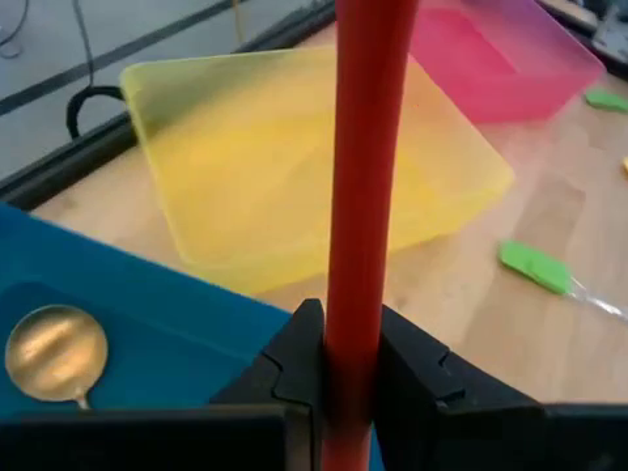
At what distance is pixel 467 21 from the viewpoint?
24.12 inches

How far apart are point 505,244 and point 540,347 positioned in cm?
9.2

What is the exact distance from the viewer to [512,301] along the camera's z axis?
34.0 centimetres

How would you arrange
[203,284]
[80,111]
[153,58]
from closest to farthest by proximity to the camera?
1. [203,284]
2. [80,111]
3. [153,58]

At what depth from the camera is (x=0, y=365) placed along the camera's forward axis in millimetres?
233

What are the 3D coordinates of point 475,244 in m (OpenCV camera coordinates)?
(0.138, 0.007, 0.368)

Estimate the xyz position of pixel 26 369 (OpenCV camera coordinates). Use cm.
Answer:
(-15.8, 7.4, 22.3)

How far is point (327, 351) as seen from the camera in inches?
3.06

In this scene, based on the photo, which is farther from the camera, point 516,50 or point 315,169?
point 516,50

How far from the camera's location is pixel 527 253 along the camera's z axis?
0.369 meters

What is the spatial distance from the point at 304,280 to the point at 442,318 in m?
0.107

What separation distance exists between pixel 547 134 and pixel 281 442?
21.34 inches

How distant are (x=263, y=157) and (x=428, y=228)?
0.499 ft

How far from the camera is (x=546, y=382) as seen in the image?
0.304 meters

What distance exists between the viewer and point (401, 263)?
1.108ft

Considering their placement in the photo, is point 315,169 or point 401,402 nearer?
point 401,402

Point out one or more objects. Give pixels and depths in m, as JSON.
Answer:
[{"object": "brass spoon", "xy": [56, 353], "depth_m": 0.229}]

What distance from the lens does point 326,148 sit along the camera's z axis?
0.396 meters
